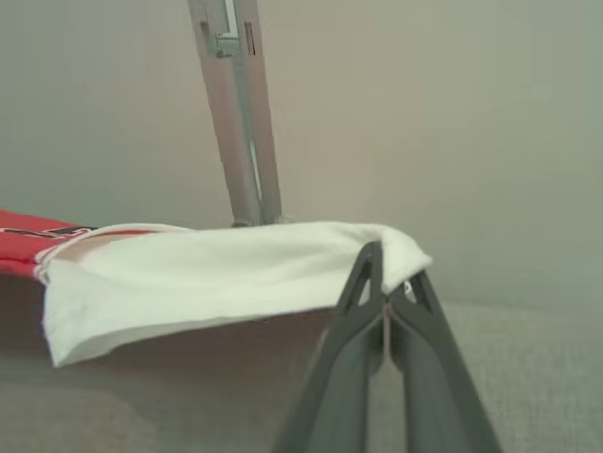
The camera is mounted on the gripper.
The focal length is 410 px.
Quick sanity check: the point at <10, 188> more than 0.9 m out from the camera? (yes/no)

no

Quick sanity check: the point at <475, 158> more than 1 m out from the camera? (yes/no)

no

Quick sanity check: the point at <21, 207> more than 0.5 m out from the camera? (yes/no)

yes

